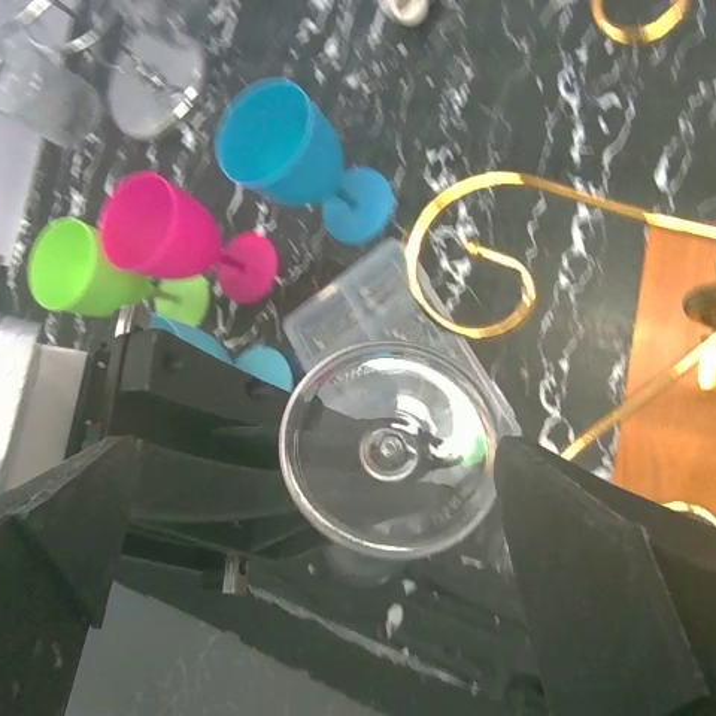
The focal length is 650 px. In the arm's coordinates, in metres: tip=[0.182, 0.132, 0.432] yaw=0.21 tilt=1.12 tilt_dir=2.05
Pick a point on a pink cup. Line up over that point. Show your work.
Pink cup: pixel (179, 230)
Where the gripper would land: (413, 455)
Error right in the picture ≈ -0.263 m
Error up in the picture ≈ 0.194 m
Picture right, in the arm's axes = (cos(yaw), sin(yaw)) = (cos(0.21), sin(0.21)) = (0.978, 0.208)
Picture up, in the arm's axes = (-sin(yaw), cos(yaw)) = (-0.208, 0.978)
Move = error right × picture right + error up × picture up = -0.263 × (0.978, 0.208) + 0.194 × (-0.208, 0.978) = (-0.298, 0.135) m
New position = tip + move = (0.182, 0.132) + (-0.298, 0.135) = (-0.116, 0.267) m
Length of the move = √((-0.298)² + 0.135²) = 0.327 m
Lined up before the move (within 0.02 m)? 0.327 ≥ 0.02, so no
